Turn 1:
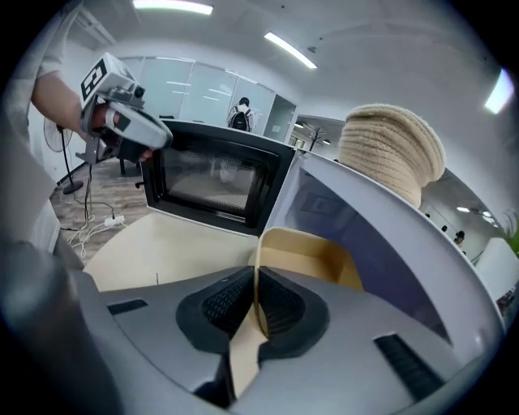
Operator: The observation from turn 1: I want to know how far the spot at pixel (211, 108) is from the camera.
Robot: About 2.40 meters
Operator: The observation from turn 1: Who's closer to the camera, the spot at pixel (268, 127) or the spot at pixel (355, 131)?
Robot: The spot at pixel (355, 131)
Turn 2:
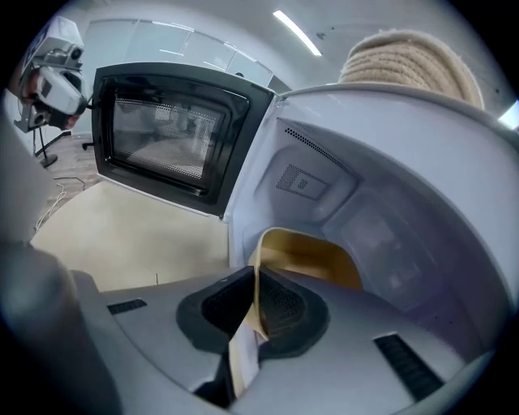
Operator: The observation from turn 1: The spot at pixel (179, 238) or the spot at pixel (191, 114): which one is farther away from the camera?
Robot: The spot at pixel (191, 114)
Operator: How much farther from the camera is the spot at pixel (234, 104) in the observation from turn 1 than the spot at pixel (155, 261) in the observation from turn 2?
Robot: 2.44 meters
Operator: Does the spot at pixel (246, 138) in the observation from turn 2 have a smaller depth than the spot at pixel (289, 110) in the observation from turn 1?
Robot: Yes
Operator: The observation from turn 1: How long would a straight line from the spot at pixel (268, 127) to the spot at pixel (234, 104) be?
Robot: About 1.95 meters
